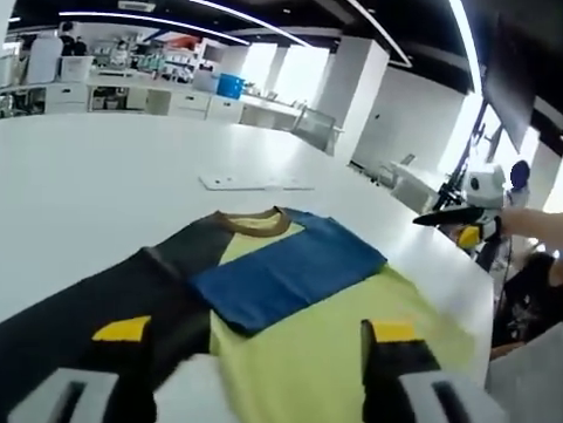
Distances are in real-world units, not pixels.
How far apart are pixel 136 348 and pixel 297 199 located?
0.476 m

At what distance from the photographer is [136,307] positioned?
0.597ft

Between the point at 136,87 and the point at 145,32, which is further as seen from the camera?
the point at 145,32

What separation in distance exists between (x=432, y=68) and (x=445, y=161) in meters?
1.963

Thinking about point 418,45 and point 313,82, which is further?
point 313,82

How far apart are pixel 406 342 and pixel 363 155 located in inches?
222.39

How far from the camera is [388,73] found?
4.581 m

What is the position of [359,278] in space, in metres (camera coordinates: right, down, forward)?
(0.117, 0.097, 0.342)

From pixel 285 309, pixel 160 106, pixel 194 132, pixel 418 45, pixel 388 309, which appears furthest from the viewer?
pixel 418 45

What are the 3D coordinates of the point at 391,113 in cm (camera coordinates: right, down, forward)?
(243.5, -212.6, 469.4)

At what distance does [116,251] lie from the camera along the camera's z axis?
230mm

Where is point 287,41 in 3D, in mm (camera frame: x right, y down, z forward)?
(286, -4709, 5681)

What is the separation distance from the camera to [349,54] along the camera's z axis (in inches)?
153.88

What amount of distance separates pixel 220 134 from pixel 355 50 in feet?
14.460

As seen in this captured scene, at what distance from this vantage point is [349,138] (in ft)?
14.933

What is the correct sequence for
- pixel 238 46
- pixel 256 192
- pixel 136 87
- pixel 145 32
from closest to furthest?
pixel 256 192
pixel 136 87
pixel 145 32
pixel 238 46

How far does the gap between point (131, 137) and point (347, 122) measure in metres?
4.316

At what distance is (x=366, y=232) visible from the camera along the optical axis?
1.671ft

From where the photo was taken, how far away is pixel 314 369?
194 mm

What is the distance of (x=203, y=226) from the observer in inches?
12.69

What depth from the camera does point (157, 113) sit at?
2.230 m

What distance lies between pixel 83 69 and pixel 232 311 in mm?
2286
